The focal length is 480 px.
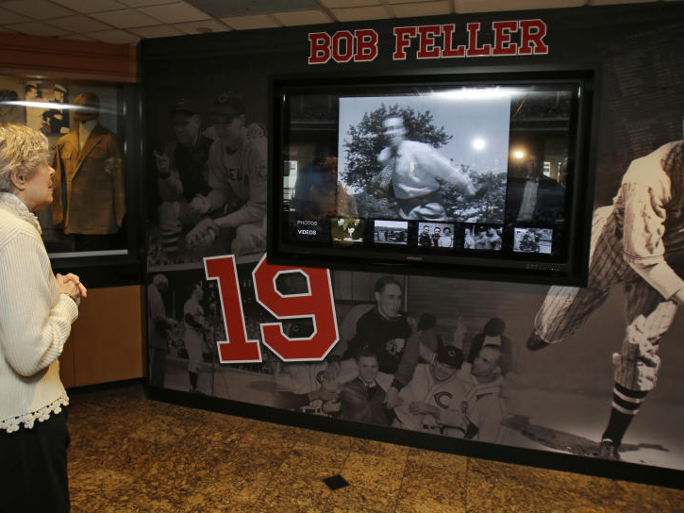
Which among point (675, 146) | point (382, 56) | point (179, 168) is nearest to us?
point (675, 146)

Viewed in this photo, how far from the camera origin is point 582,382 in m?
2.69

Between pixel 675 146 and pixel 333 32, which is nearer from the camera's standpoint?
pixel 675 146

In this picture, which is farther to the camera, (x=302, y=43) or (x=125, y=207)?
(x=125, y=207)

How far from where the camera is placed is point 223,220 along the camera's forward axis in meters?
3.35

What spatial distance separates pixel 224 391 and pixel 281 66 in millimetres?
2275

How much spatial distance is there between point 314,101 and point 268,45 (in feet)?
1.58

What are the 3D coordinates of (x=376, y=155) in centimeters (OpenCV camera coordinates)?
(22, -62, 292)

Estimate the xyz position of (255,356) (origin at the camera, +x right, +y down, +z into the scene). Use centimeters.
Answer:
(-60, 70, 336)

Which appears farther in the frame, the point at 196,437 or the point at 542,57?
the point at 196,437

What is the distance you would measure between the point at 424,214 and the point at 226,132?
57.5 inches

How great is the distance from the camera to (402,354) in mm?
3005

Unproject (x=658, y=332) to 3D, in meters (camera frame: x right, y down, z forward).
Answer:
(1.72, 0.41, 2.54)

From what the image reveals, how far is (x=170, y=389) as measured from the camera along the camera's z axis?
366 centimetres

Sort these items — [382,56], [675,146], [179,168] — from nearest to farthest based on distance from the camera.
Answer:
[675,146], [382,56], [179,168]

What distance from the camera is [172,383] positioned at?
12.0 feet

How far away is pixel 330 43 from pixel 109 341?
9.13ft

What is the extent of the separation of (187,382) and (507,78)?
2978mm

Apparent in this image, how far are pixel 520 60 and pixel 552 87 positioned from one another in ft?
0.76

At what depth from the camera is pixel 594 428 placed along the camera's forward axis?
2.69 metres

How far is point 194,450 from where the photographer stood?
9.88ft

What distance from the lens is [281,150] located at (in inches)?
124

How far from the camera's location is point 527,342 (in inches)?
108
